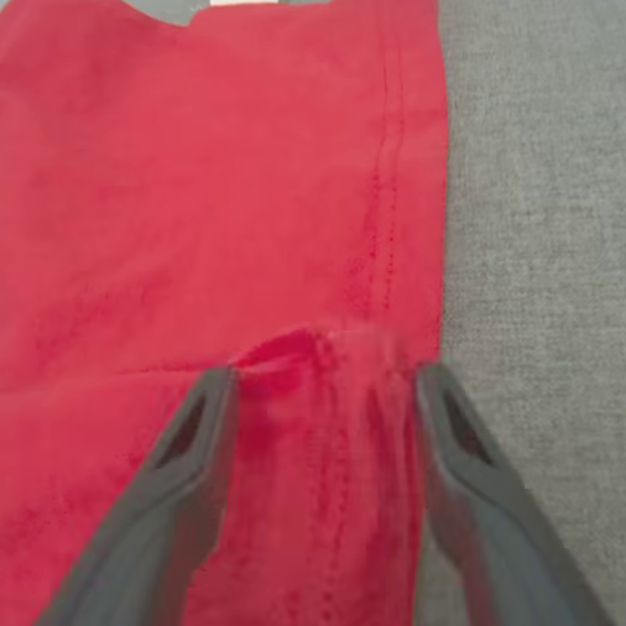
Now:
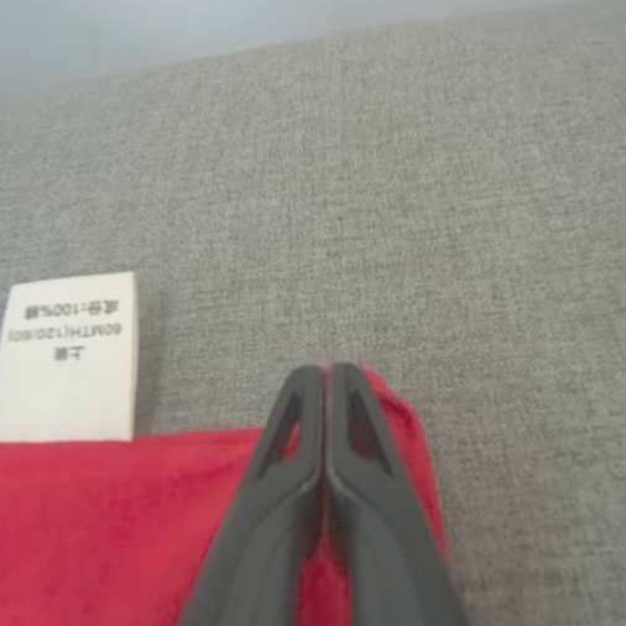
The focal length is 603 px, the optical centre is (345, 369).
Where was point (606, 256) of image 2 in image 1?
out of view
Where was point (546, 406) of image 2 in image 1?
[584, 127]
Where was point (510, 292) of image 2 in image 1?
[569, 67]
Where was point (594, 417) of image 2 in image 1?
[618, 132]
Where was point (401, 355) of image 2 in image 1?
[483, 102]
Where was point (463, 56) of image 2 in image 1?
out of view
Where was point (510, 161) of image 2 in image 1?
out of view
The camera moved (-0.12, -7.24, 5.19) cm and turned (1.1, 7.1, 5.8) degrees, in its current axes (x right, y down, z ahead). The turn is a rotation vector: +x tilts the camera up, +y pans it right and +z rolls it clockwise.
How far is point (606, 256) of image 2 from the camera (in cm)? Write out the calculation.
In image 1: out of view, so can't triangulate
Estimated depth ≈ 12.8 cm
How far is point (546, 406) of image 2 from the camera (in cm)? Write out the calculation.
In image 1: (584, 127)
Lens distortion: small
Corrected for the turn = (584, 127) rotated by (-1.1, -7.1, -5.8) degrees = (476, 131)
Parallax in y = 131 − 406 = -275 px
Pixels from centre = 131 − 369 = -238 px
Depth = (focal length × move down − pixels from centre × move ahead) ÷ parallax = (603 × (-7.24) − (-238) × 5.19) ÷ (-275) = (-4365.72 − (-1235.22)) ÷ (-275) = -3130.5 ÷ (-275) = 11.4 cm
